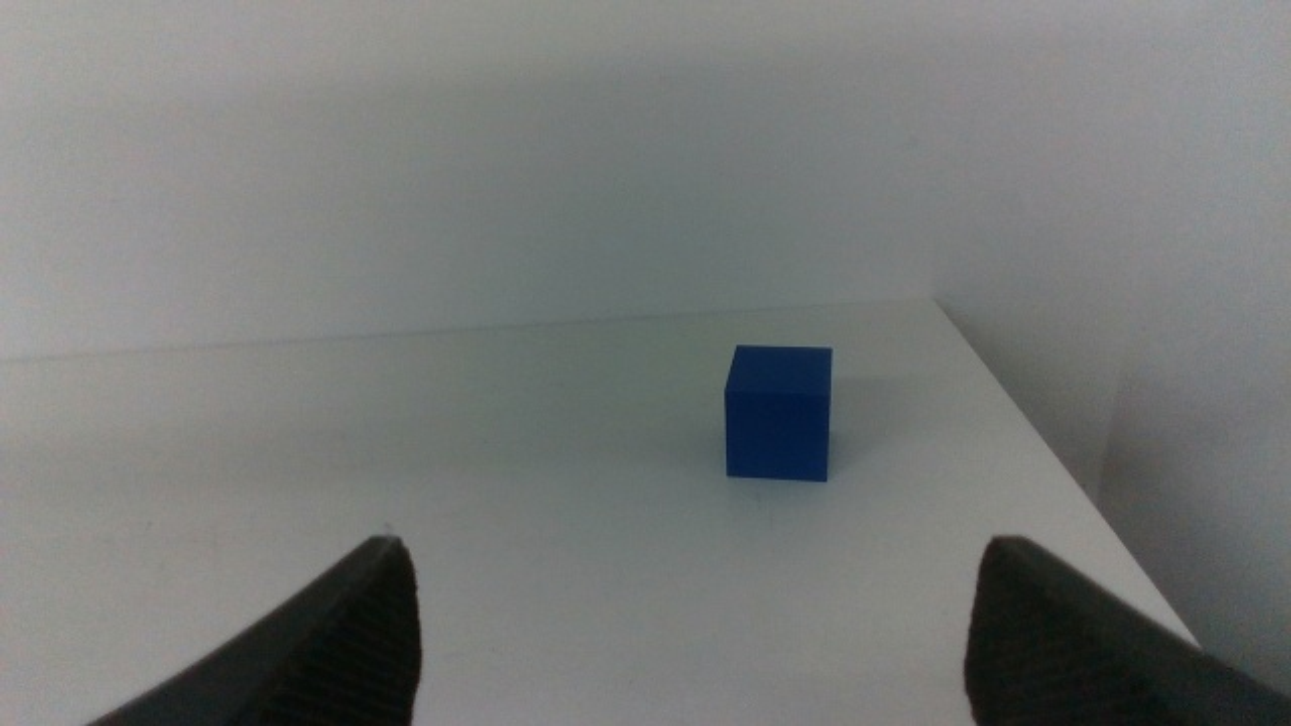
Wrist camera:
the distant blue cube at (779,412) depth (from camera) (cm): 44.1
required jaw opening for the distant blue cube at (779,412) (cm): 5.0
